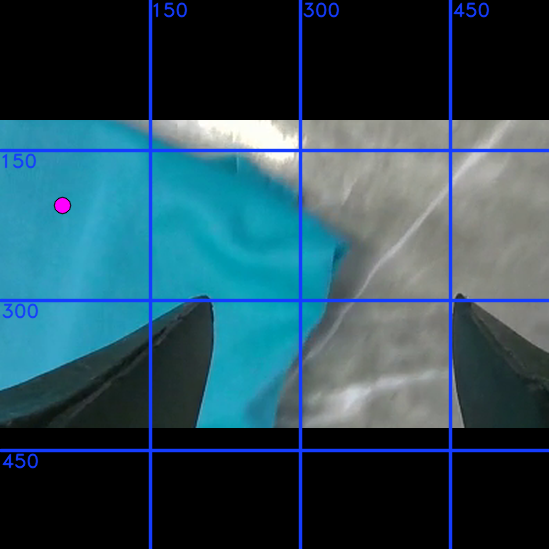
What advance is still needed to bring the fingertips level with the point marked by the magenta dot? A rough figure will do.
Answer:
83 mm
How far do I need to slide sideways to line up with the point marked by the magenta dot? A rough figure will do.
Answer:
left by 122 mm
